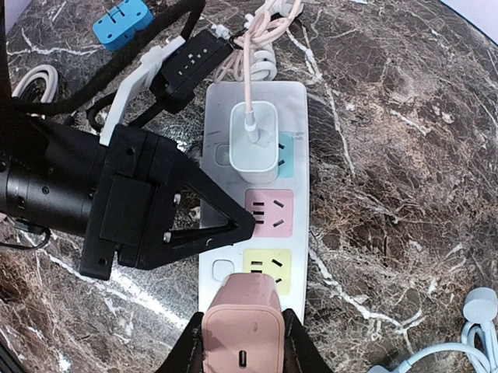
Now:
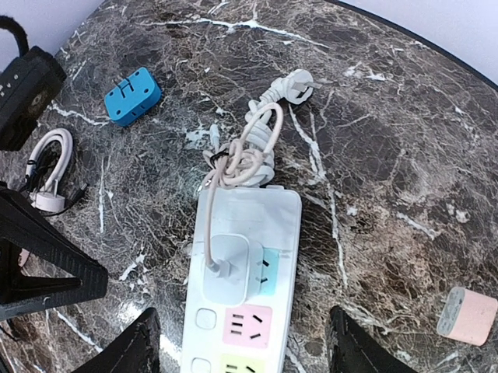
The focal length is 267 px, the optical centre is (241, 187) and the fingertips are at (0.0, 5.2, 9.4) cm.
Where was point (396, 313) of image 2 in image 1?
[403, 202]
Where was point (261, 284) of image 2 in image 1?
[278, 166]
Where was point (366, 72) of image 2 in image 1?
out of view
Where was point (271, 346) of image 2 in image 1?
[295, 233]
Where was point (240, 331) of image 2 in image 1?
[262, 220]
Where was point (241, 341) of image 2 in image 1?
[264, 231]
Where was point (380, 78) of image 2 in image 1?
[363, 2]
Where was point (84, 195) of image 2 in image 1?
[74, 122]
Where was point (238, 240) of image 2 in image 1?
[264, 106]
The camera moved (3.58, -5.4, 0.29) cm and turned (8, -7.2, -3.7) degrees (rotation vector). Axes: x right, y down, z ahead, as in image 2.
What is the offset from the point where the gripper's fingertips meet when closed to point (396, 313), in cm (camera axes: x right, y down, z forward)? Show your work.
In image 1: (403, 202)
Lens distortion: too large to triangulate
Estimated depth ≈ 17.7 cm
Right of the camera ≈ 12.7 cm
Down from the camera ≈ 10.4 cm
Offset = (right, down, depth) - fingertips = (12.7, 10.4, 17.7) - (0.0, 5.2, 9.4) = (12.7, 5.2, 8.3) cm
Would closing now pinch that exact spot? no
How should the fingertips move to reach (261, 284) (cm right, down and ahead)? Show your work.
In image 1: (278, 166)
Lens distortion: small
With the camera's turn undone = (278, 166) rotated by (-8, 7.2, 3.7) degrees = (313, 207)
Disparity in y = 207 - 284 = -77 px
Pixels from centre = 207 - 187 = 20 px
Depth = (focal length · move down - pixels from centre · move ahead) / disparity = (267 · (-5.4) - 20 · 0.29) / (-77) = (-1441.8 - 5.8) / (-77) = -1447.6 / (-77) = 18.8 cm
Right of the camera ≈ 1.4 cm
Down from the camera ≈ 7.2 cm
Offset = (right, down, depth) - fingertips = (1.4, 7.2, 18.8) - (0.0, 5.2, 9.4) = (1.4, 2.0, 9.4) cm
Would closing now pinch that exact spot? no
